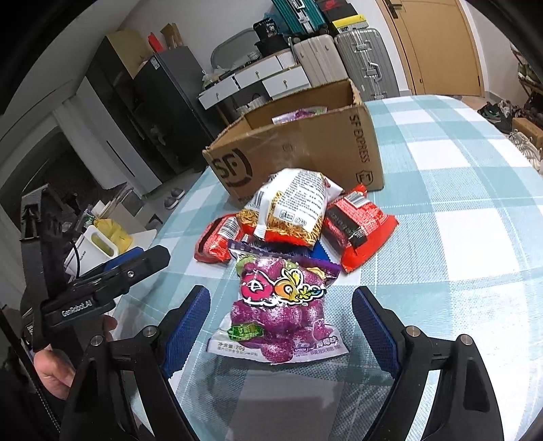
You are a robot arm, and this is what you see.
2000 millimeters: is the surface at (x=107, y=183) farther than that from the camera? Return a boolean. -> true
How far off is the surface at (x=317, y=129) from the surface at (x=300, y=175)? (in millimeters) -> 51 millimeters
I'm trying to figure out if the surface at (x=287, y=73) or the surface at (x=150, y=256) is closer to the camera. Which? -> the surface at (x=150, y=256)
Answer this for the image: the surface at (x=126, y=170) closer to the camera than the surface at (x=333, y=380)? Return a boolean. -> false
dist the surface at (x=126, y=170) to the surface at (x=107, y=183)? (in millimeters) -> 412 millimeters
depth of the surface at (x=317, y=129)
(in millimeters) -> 182 millimeters
